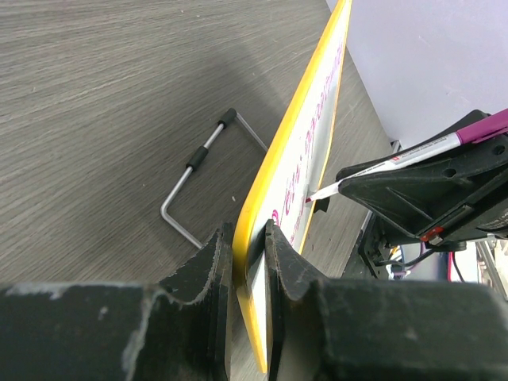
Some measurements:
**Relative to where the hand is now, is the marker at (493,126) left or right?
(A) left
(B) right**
(B) right

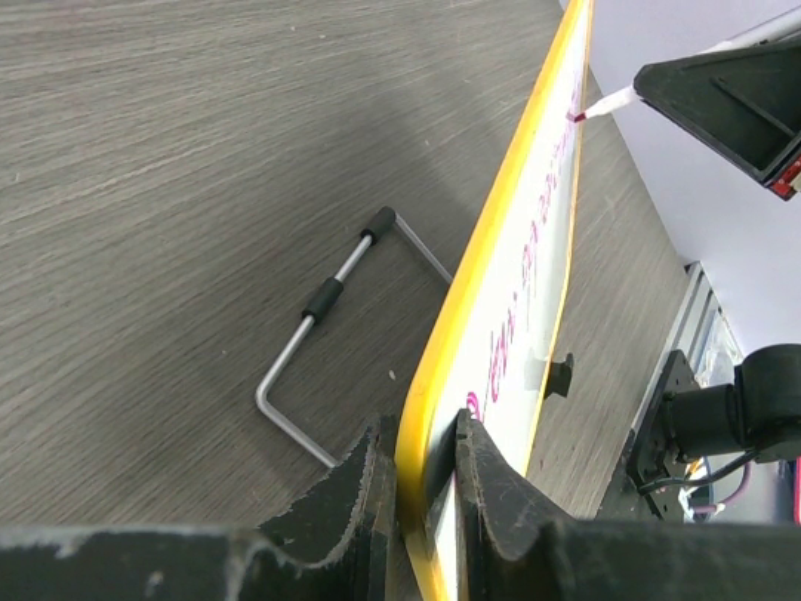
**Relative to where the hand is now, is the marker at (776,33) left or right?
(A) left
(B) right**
(B) right

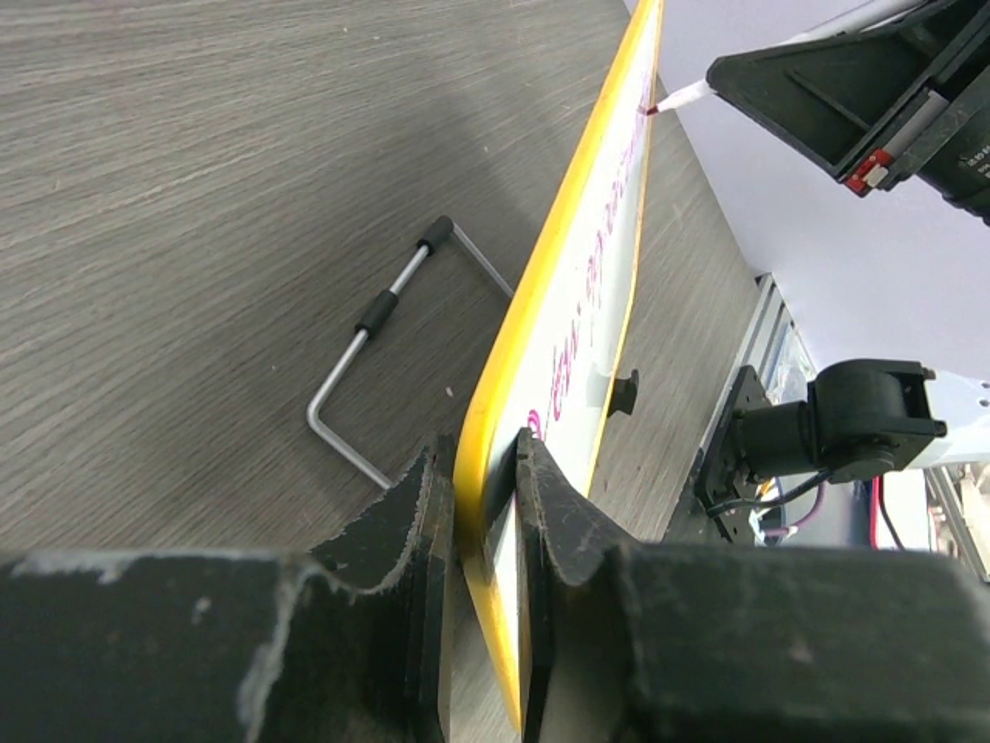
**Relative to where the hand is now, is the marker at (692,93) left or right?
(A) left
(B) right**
(B) right

